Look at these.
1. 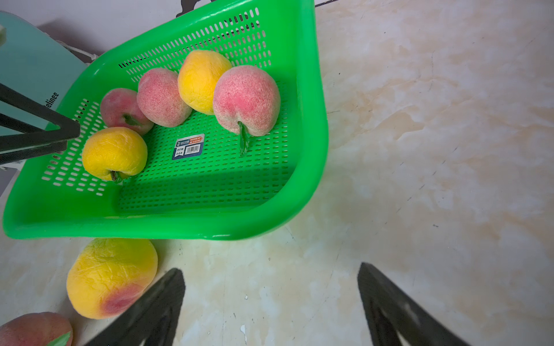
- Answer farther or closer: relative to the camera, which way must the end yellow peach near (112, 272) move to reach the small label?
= farther
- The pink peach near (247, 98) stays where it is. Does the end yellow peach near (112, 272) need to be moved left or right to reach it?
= right
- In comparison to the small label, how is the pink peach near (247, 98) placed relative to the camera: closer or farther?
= closer
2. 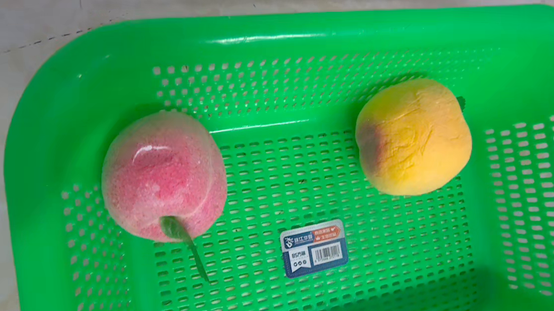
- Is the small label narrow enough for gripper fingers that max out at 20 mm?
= Nope.
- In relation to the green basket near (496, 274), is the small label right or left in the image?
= left
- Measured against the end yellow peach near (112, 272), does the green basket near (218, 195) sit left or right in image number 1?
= right
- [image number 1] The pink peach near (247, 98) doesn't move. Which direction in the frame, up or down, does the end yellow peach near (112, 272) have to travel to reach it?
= up
